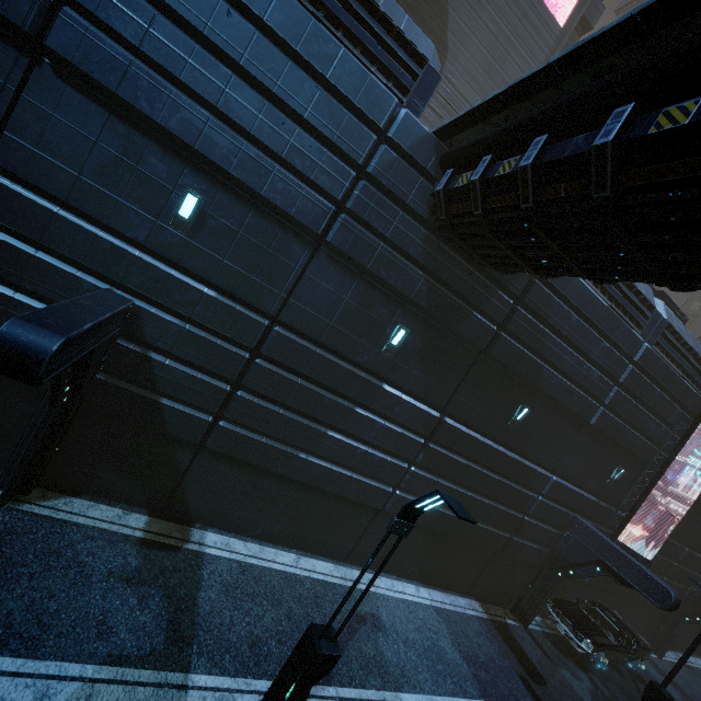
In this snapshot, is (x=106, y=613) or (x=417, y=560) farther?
(x=417, y=560)

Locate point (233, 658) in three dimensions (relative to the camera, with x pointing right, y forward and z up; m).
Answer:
(-2.35, 7.06, -6.21)

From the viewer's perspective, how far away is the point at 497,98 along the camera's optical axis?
6.71 m

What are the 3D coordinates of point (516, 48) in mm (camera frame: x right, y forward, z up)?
(9284, 19609, 16882)

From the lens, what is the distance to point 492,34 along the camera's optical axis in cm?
1902

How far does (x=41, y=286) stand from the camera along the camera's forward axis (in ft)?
23.0

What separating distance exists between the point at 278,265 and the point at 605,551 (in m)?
15.5

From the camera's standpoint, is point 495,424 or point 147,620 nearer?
point 147,620

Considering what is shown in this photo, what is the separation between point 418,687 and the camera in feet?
29.1

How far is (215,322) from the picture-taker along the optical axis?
26.8 ft

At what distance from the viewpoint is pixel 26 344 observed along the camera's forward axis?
4191 millimetres

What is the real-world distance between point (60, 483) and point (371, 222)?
9739mm

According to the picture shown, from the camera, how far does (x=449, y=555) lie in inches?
515

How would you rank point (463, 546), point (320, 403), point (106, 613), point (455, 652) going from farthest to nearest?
point (463, 546), point (455, 652), point (320, 403), point (106, 613)

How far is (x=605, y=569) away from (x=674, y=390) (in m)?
7.50

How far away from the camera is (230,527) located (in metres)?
10.0

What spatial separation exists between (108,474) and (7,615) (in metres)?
3.15

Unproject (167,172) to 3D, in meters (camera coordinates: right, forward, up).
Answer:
(-3.82, 7.30, 3.71)

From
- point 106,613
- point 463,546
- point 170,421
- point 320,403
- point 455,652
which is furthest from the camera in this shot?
point 463,546

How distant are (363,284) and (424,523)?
8.38m

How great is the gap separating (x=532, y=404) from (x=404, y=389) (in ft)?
16.4

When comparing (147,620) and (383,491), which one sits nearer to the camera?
(147,620)

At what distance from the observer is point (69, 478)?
27.4 feet
